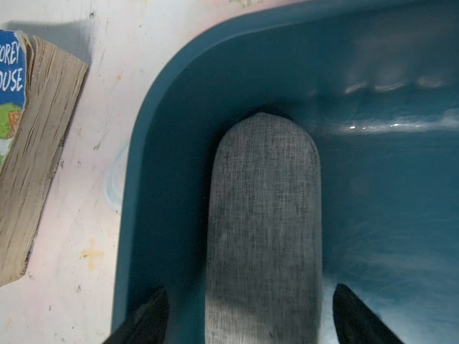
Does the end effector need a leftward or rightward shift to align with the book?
left
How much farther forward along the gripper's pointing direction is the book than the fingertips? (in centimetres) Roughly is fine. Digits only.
11
